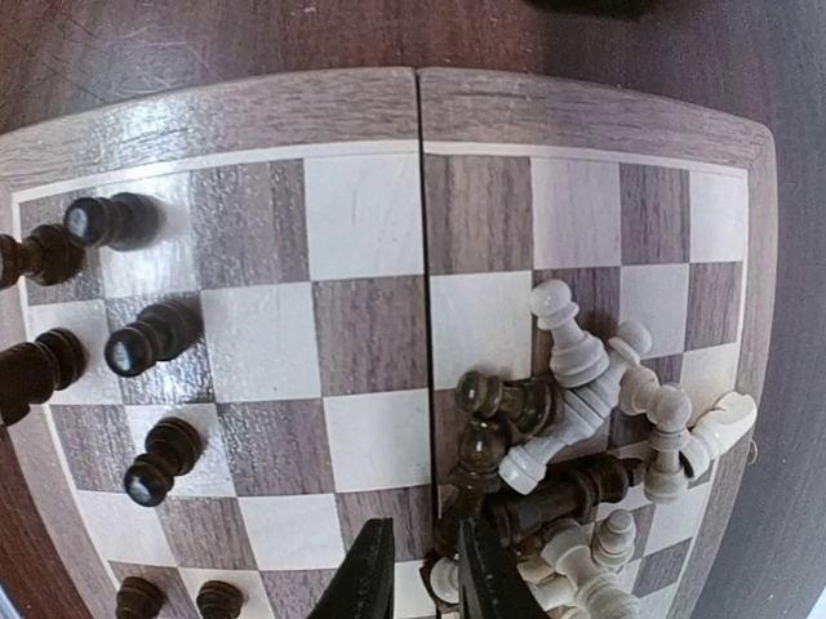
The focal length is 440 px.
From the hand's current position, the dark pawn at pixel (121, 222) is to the left.
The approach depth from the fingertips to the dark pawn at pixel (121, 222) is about 2.0 cm.
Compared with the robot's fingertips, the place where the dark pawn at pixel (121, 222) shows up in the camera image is higher.
